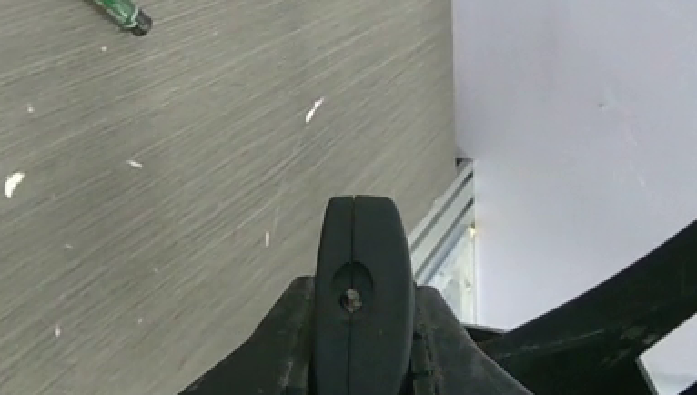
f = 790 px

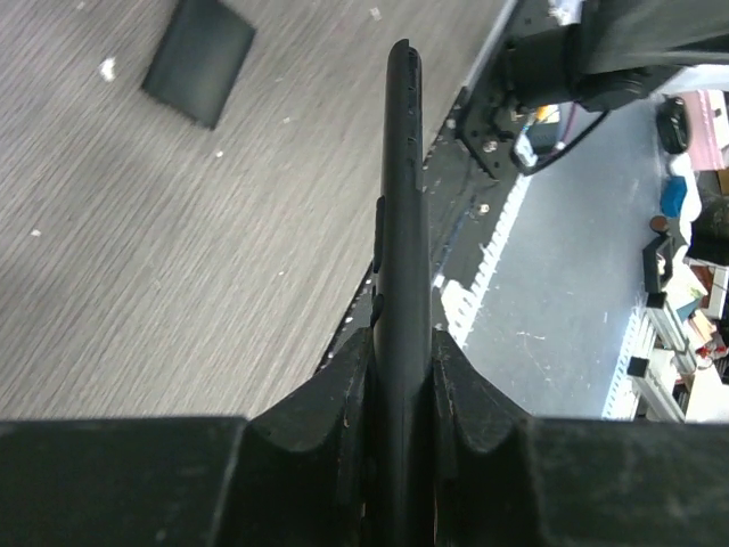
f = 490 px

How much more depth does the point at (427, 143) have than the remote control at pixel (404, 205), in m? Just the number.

0.261

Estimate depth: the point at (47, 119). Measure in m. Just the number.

0.228

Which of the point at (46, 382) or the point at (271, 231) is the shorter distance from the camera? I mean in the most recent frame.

point at (46, 382)

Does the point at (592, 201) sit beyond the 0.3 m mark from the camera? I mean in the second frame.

Yes.

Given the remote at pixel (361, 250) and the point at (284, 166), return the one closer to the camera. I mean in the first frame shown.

remote at pixel (361, 250)

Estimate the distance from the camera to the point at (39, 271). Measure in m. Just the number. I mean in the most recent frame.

0.230

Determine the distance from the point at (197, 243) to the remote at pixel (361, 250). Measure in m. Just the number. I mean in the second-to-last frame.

0.290

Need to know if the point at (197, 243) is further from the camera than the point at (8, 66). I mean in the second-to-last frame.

Yes.

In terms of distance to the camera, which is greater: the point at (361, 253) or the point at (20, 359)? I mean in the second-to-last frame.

point at (20, 359)

